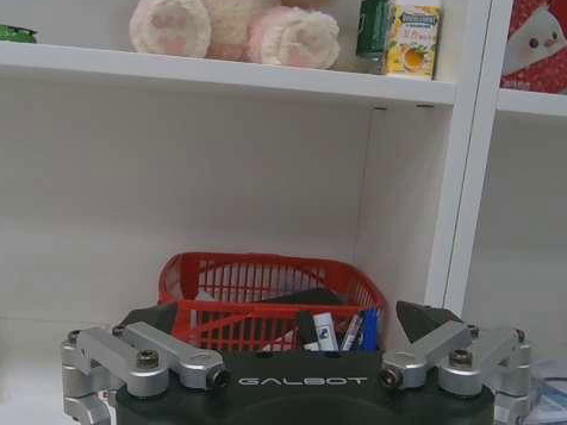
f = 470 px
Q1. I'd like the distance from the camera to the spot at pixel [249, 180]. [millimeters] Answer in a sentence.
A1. Along the camera's viewing axis, the spot at pixel [249, 180] is 638 mm out.

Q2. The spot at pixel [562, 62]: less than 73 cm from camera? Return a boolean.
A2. True

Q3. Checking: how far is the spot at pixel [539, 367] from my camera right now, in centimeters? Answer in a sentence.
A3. The camera is separated from the spot at pixel [539, 367] by 60.9 cm.

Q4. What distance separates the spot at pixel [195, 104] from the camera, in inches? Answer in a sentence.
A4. The z-distance from the camera to the spot at pixel [195, 104] is 24.0 in.

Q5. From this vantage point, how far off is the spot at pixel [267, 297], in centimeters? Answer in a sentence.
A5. The spot at pixel [267, 297] has a depth from the camera of 65.7 cm.

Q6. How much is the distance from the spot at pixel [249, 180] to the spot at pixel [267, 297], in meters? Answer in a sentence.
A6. The distance of the spot at pixel [249, 180] from the spot at pixel [267, 297] is about 0.164 m.

